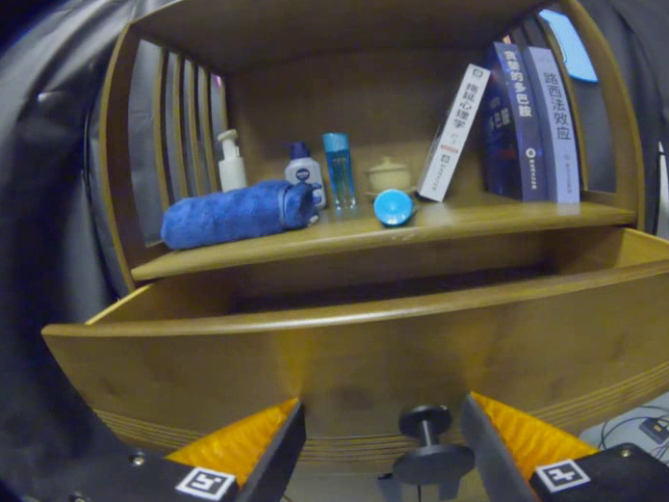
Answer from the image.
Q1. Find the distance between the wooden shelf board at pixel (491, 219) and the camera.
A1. 0.24 m.

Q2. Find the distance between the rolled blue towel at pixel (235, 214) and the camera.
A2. 0.32 m.

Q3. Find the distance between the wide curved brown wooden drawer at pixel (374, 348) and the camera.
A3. 0.13 m.

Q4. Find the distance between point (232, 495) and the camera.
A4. 0.06 m.

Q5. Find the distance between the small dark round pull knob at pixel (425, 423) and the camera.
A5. 0.12 m.

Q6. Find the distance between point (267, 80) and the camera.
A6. 0.54 m.

